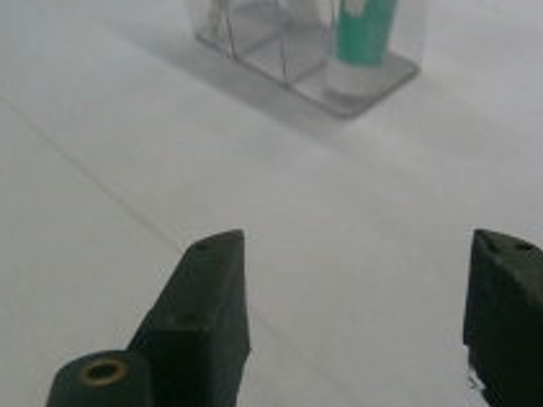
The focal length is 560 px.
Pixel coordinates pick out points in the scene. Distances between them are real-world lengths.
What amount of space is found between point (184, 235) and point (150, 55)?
14.5cm

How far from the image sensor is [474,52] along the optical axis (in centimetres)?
29.4

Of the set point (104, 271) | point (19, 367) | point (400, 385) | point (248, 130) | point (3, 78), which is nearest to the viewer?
point (400, 385)

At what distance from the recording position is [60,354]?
0.650 feet

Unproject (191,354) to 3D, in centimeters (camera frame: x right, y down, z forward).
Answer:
(-1.0, 2.0, 7.3)

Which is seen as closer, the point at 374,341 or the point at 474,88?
the point at 374,341

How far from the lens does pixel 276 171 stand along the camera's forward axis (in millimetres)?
250

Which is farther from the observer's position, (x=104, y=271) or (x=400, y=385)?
(x=104, y=271)

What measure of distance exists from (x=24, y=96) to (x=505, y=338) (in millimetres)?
300

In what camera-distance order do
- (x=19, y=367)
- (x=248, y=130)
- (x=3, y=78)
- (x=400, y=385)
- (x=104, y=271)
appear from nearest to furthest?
(x=400, y=385), (x=19, y=367), (x=104, y=271), (x=248, y=130), (x=3, y=78)

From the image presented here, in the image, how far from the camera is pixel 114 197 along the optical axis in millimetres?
252

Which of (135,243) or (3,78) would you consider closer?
(135,243)

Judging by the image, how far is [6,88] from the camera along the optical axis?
32.5cm

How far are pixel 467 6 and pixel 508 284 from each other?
286mm

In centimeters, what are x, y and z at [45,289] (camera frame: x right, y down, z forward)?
(-8.7, 3.4, 22.0)

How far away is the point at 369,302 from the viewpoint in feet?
0.644

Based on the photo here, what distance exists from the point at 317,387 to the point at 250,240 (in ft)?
0.225

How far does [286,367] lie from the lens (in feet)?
0.602

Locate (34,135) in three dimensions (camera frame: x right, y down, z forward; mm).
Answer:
(-118, -34, 292)

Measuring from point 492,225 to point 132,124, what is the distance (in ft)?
0.585

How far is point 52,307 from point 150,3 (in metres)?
0.232

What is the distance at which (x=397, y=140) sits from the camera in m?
0.254

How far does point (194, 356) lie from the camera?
7.3cm
